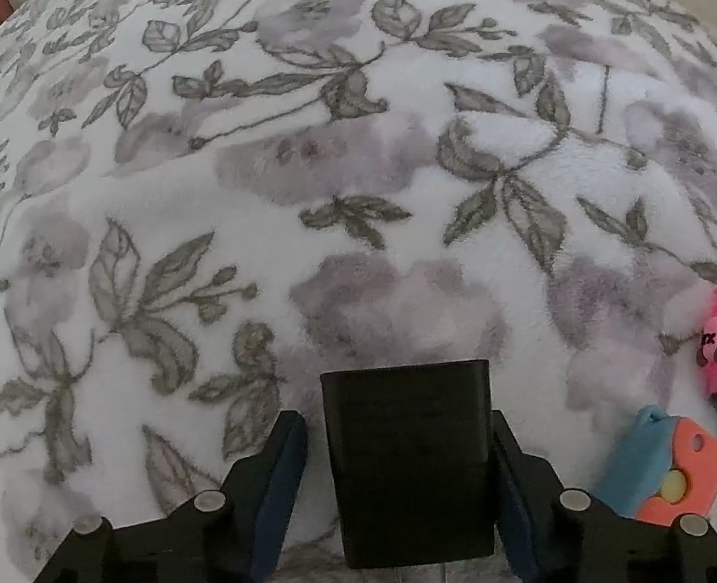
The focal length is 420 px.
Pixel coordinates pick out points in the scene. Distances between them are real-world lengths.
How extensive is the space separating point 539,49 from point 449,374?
7.05 inches

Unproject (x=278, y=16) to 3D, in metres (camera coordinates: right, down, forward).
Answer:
(-0.048, -0.159, 0.203)

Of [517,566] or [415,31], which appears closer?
[517,566]

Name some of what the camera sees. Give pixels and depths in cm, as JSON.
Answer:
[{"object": "black charger", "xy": [410, 460], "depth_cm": 9.6}, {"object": "floral blanket", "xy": [321, 186], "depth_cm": 15.1}]

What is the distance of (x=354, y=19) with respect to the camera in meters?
0.194

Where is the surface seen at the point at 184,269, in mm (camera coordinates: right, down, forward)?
(-65, -9, 148)

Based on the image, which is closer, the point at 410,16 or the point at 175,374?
the point at 175,374

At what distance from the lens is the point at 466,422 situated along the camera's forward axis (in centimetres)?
9.6

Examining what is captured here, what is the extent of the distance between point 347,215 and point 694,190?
15.2 centimetres

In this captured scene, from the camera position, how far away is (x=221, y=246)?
14.9 cm

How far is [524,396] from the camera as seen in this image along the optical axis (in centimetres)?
12.2

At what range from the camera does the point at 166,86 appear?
19.1 cm

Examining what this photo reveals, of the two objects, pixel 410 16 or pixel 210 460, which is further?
pixel 410 16

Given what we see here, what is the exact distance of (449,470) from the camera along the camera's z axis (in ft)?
0.310

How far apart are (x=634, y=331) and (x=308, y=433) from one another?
4.57 inches

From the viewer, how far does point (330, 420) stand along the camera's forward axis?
3.94 inches

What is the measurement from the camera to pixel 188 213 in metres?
0.152
